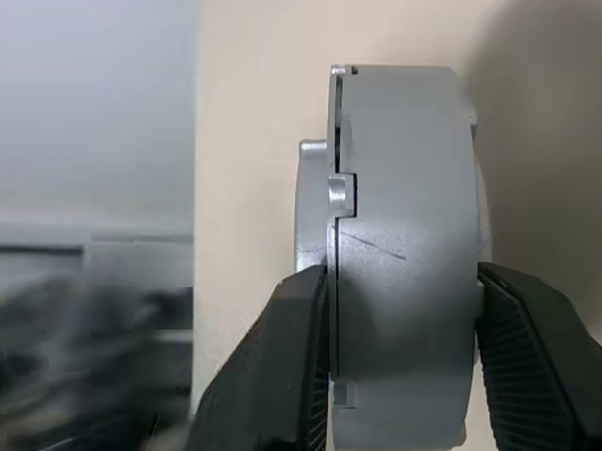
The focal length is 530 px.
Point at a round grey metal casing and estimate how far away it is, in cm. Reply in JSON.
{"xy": [388, 213], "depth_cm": 8.5}
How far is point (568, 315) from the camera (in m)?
0.072
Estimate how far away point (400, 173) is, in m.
0.086
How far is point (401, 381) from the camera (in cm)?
8.8
